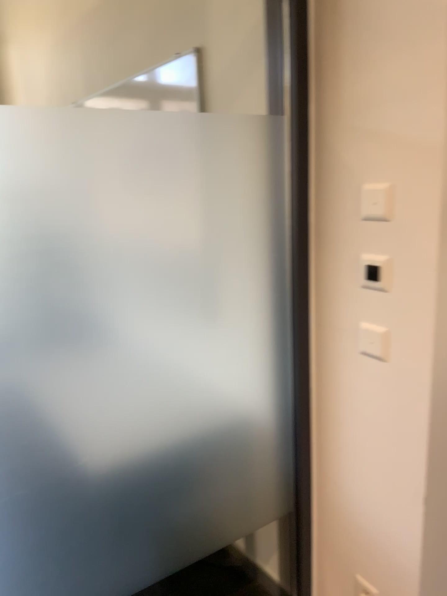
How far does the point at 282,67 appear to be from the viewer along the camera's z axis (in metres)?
1.39

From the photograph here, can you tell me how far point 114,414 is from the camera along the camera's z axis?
1.22 meters

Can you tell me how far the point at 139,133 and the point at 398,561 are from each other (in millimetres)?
1318

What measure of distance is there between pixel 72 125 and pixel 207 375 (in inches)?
28.0

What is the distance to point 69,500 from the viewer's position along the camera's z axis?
3.93 feet

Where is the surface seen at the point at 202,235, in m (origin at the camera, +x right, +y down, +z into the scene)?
(-0.05, -0.14, 1.28)

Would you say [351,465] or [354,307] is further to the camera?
[351,465]

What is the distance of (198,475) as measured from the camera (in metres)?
1.40

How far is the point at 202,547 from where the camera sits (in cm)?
148

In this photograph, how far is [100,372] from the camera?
46.7 inches

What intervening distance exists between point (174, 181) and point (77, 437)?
2.15 feet

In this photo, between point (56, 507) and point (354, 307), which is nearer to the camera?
point (56, 507)

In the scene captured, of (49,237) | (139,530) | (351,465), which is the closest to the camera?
(49,237)

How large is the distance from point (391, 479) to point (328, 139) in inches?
37.0

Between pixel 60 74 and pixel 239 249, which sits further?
pixel 60 74

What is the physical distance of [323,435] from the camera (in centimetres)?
157

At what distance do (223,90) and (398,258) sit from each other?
0.93 meters

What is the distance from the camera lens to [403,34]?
1119 mm

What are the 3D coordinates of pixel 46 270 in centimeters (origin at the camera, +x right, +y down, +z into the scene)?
(-38, -5, 108)

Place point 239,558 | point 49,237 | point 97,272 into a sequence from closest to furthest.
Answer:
1. point 49,237
2. point 97,272
3. point 239,558

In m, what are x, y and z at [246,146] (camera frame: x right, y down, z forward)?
(0.07, -0.39, 1.35)

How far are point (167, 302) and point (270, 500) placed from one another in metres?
0.77

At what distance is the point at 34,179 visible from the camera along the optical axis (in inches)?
41.0
